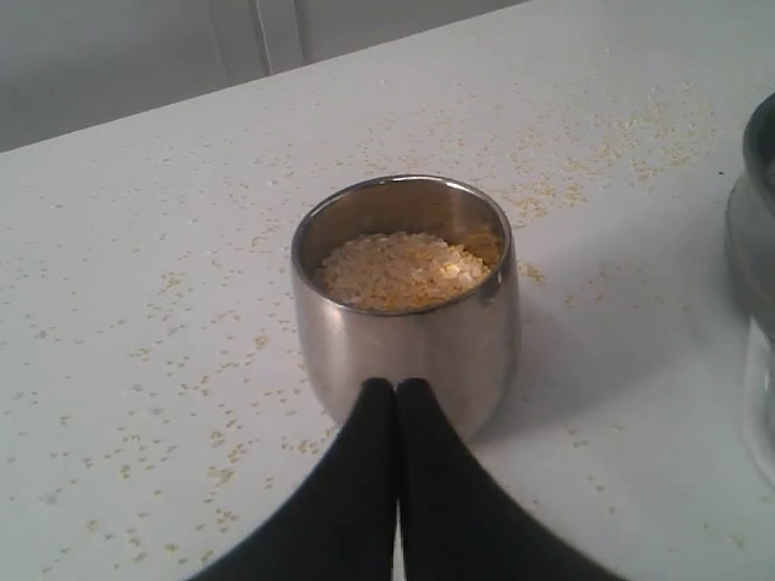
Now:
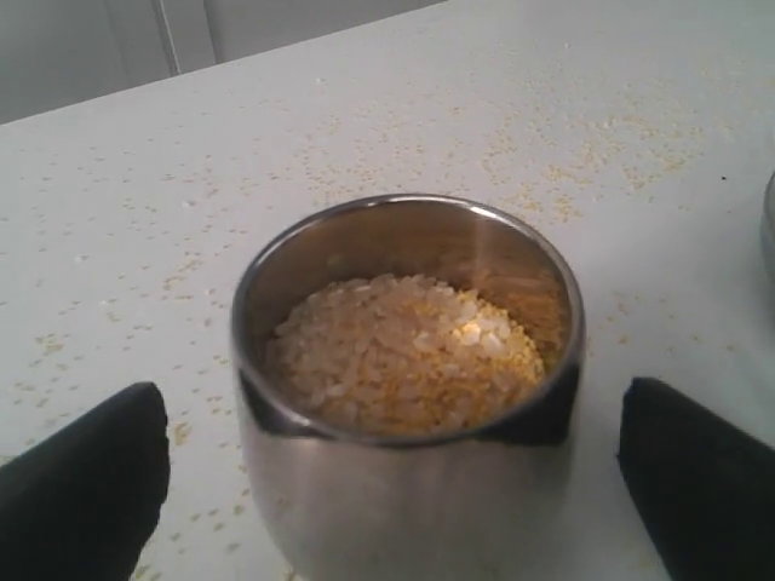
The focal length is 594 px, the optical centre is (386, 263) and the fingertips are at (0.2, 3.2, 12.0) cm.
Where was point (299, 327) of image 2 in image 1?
[337, 261]
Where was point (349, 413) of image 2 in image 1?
[362, 308]
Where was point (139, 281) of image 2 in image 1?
[234, 239]
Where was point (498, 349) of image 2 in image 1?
[468, 282]
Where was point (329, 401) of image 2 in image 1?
[351, 304]
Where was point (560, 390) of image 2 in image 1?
[489, 282]
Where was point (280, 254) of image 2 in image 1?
[326, 211]
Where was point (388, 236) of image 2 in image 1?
[402, 204]
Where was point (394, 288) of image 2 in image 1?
[404, 241]
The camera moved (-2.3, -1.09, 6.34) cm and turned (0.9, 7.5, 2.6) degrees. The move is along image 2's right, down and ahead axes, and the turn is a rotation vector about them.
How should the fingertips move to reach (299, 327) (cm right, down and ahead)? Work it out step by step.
Match in image 1: (337, 261)
Lens distortion: small
With the camera's turn undone = (337, 261) rotated by (-0.9, -7.5, -2.6) degrees = (258, 274)
Shift in y = 274 - 327 = -53 px
Pixels from centre = 274 - 263 = 11 px
Depth = (focal length * move down - pixels from centre * move ahead) / shift = (594 * (-1.09) - 11 * 6.34) / (-53) = (-647.46 - 69.74) / (-53) = -717.2 / (-53) = 13.5 cm
Right of the camera = (x - centre x) * depth / focal length = (299 - 386) * 13.5 / 594 = -2.0 cm
Down from the camera = (y - centre y) * depth / focal length = (327 - 263) * 13.5 / 594 = 1.5 cm
From the fingertips = (right, down, depth) - fingertips = (-2.0, 1.5, 13.5) - (0.2, 3.2, 12.0) = (-2.2, -1.7, 1.5) cm
Between the fingers? no
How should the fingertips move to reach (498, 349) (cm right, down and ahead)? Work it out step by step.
Match in image 1: (468, 282)
Lens distortion: small
With the camera's turn undone = (468, 282) rotated by (-0.9, -7.5, -2.6) degrees = (391, 289)
Shift in x = 391 - 498 = -107 px
Pixels from centre = 391 - 386 = 5 px
Depth = (focal length * move right - pixels from centre * move ahead) / shift = (594 * (-2.3) - 5 * 6.34) / (-107) = (-1366.2 - 31.7) / (-107) = -1397.9 / (-107) = 13.1 cm
Right of the camera = (x - centre x) * depth / focal length = (498 - 386) * 13.1 / 594 = 2.5 cm
Down from the camera = (y - centre y) * depth / focal length = (349 - 263) * 13.1 / 594 = 1.9 cm
From the fingertips = (right, down, depth) - fingertips = (2.5, 1.9, 13.1) - (0.2, 3.2, 12.0) = (2.3, -1.3, 1.1) cm
Between the fingers? no
